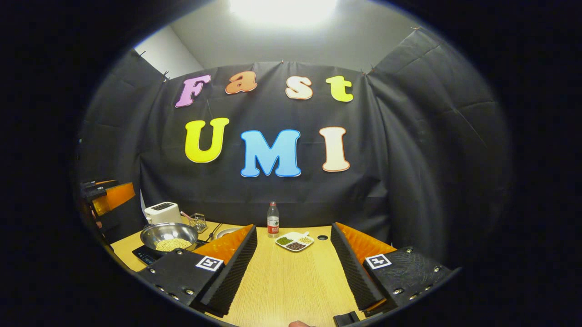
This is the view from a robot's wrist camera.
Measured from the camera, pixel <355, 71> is 85.9 cm away.
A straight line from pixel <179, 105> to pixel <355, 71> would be 144.1 cm long.
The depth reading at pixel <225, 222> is 80.5 cm.
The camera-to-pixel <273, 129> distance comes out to 83.4 cm.
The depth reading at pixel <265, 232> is 73.6 cm.
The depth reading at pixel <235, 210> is 81.2 cm.
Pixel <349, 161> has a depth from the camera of 82.7 cm.
